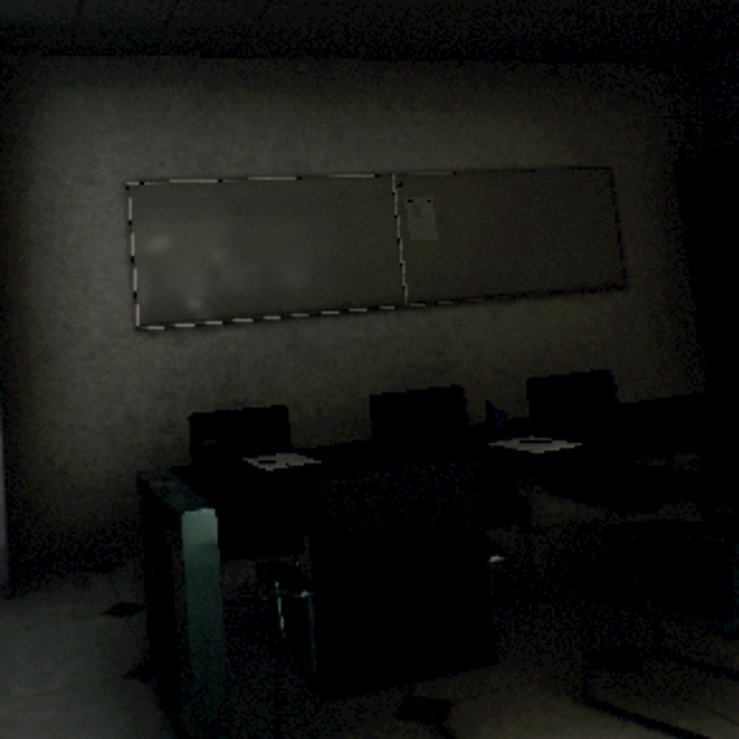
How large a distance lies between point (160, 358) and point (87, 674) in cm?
202

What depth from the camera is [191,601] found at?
2438mm

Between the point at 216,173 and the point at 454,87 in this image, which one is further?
the point at 454,87

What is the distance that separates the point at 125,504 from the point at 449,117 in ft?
11.0

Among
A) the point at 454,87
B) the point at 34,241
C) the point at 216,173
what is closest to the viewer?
the point at 34,241

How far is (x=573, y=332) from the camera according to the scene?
20.0ft

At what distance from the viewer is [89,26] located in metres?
4.10

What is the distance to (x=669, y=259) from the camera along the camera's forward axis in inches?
254

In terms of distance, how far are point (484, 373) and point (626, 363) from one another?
1186 mm

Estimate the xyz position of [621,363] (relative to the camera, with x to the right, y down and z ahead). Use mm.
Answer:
(1788, -114, 6273)

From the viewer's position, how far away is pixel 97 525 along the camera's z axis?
4.72 metres

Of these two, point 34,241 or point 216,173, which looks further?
point 216,173

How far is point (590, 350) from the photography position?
6160 mm

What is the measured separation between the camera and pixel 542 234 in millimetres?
5945

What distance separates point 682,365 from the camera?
6505 mm

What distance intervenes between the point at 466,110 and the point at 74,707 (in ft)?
14.5

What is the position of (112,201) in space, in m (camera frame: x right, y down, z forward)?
(-1.56, -1.03, 4.66)

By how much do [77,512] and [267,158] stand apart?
2.44m

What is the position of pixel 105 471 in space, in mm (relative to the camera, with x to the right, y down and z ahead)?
(-1554, 570, 4723)

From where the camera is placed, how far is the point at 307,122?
5.18m

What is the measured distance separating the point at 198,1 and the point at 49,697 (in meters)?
3.26

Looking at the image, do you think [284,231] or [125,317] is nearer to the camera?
[125,317]

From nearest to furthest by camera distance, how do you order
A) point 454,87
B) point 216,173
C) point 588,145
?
1. point 216,173
2. point 454,87
3. point 588,145
